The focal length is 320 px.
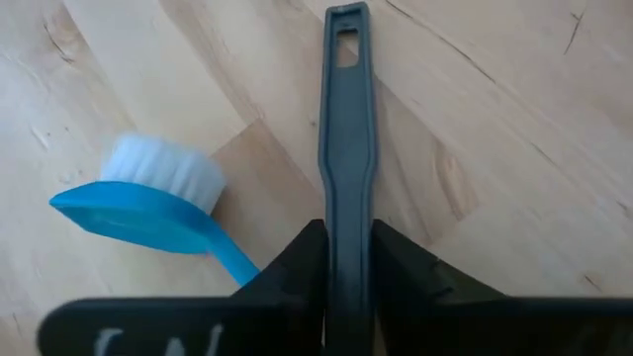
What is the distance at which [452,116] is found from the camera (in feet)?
0.378

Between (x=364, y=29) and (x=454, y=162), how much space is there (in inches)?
2.47

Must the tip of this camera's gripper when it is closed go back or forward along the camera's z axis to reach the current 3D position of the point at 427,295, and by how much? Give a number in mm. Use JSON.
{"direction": "back", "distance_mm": 50}

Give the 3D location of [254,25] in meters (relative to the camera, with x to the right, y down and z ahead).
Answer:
(-0.028, -0.069, 0.141)

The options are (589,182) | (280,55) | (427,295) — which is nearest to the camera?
(427,295)

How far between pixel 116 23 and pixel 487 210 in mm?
187

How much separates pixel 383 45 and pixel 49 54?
166mm

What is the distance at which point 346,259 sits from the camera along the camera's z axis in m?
0.098

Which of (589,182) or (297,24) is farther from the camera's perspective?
(297,24)

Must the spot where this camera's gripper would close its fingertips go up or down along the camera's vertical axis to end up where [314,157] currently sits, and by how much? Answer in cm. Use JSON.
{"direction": "up", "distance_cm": 2.8}

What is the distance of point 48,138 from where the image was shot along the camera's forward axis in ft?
0.486

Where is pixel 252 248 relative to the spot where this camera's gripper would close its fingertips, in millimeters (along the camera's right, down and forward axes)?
(-34, 6, 8)

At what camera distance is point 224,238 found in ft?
0.343

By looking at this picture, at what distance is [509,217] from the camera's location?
0.104 m

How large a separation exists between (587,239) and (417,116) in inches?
2.60

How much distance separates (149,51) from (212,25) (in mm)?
32

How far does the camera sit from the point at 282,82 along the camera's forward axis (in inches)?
5.18

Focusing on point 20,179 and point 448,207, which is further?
point 20,179

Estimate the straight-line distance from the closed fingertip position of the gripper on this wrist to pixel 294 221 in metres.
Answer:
0.021

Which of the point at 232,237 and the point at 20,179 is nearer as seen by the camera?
the point at 232,237

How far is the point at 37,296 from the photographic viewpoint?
13.0 centimetres

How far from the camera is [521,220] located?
0.339 feet

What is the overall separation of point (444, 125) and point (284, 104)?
0.062m

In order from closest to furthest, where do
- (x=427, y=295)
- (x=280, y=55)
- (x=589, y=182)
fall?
(x=427, y=295) → (x=589, y=182) → (x=280, y=55)

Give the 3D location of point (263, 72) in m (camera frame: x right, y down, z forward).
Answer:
(-0.023, -0.046, 0.134)

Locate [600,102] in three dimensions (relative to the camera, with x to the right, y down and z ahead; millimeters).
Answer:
(95, -27, 107)

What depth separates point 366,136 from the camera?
114 millimetres
